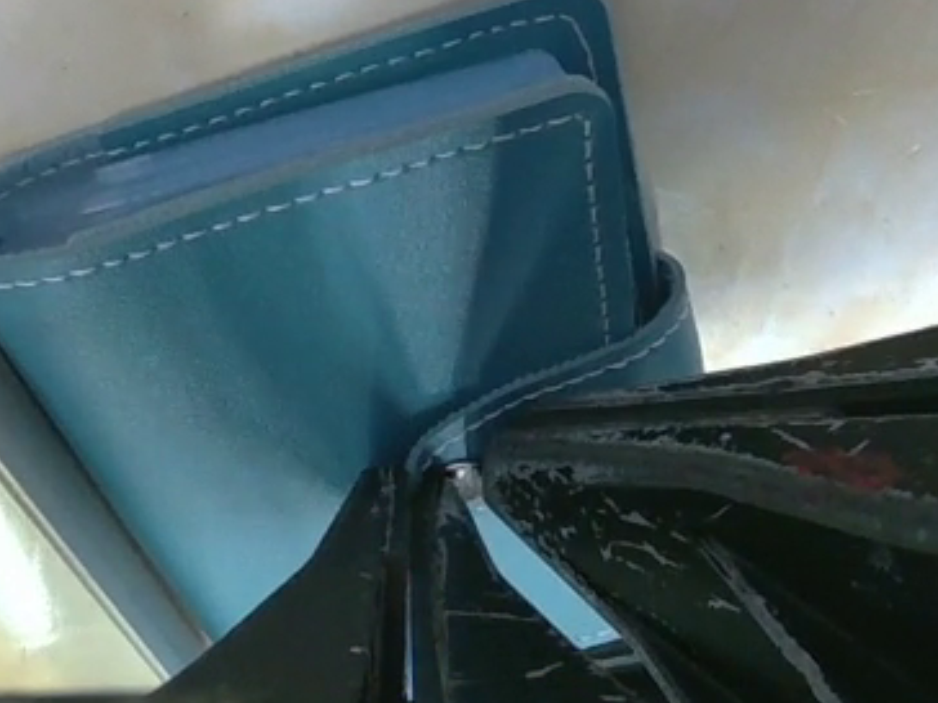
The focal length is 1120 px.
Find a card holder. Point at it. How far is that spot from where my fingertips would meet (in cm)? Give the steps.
Where the fingertips would meet: at (404, 508), depth ≈ 14.9 cm
Card holder: at (320, 261), depth ≈ 12.2 cm
Ahead = object depth - fingertip depth = 12.2 - 14.9 = -2.7 cm
Right of the fingertips ≈ -0.9 cm
Down from the fingertips ≈ -3.0 cm
Distance = √(ahead² + right² + down²) = √((-2.7)² + (-0.9)² + (-3.0)²) = 4.1 cm
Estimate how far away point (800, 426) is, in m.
0.099
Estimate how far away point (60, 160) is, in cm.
12.5
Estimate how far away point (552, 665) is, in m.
0.083
